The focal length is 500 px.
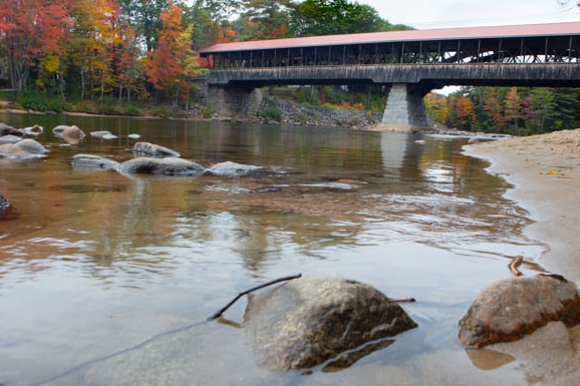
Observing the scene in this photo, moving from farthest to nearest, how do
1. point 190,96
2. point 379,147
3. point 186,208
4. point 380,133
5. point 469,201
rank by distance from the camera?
point 190,96 → point 380,133 → point 379,147 → point 469,201 → point 186,208

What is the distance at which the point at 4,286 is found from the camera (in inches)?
93.6

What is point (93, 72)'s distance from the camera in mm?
40006

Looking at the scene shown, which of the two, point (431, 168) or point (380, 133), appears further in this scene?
point (380, 133)

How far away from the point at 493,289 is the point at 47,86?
43.0m

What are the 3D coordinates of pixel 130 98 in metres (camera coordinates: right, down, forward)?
(-13.65, -8.11, 42.76)

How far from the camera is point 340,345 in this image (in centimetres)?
182

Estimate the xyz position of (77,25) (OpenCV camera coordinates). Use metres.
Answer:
(-15.66, -12.38, 36.69)

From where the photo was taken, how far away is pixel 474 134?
39662 millimetres

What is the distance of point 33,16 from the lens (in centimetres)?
3177

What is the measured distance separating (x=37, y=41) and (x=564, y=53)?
3652 cm

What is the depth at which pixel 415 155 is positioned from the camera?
41.4ft

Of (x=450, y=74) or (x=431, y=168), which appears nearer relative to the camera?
(x=431, y=168)

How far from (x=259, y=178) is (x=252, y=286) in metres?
4.32

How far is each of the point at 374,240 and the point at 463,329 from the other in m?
1.54

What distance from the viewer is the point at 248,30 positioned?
54225 mm

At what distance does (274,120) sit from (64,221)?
140 ft

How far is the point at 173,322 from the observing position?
2035 millimetres

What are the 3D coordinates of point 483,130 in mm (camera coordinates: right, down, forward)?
(23257, -7492, 59340)

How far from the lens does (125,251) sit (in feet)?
9.96

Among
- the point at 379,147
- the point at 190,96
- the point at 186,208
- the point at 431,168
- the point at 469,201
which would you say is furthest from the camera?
the point at 190,96

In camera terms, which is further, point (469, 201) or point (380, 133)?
point (380, 133)

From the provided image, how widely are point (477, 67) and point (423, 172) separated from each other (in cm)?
2533
